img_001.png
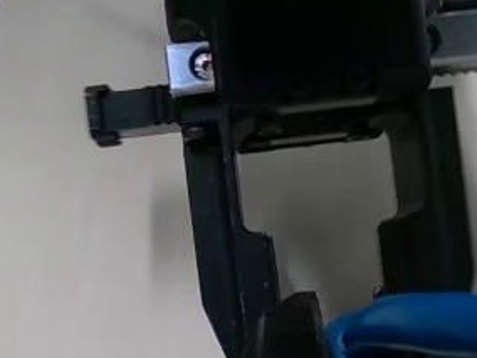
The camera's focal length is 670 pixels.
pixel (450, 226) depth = 4.8 in.
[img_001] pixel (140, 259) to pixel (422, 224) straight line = 3.2 in.
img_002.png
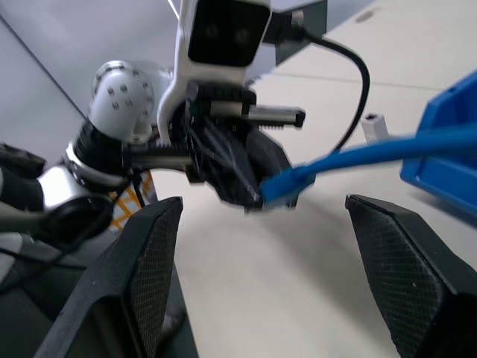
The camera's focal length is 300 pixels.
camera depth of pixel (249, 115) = 7.2 in.
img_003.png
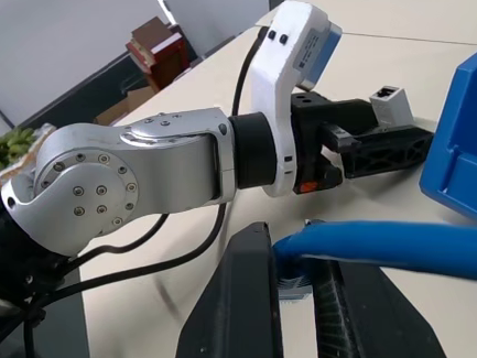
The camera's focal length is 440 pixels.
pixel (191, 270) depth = 12.1 in.
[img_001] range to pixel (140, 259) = 7.0 in.
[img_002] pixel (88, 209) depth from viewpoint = 11.4 in.
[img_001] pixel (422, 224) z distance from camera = 4.9 in.
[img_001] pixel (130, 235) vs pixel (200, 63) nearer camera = Pixel (200, 63).
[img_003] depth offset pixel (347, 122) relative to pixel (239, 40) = -17.3 in.
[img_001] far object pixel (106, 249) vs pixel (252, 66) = Pixel (106, 249).
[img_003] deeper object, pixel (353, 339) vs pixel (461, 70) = Pixel (461, 70).
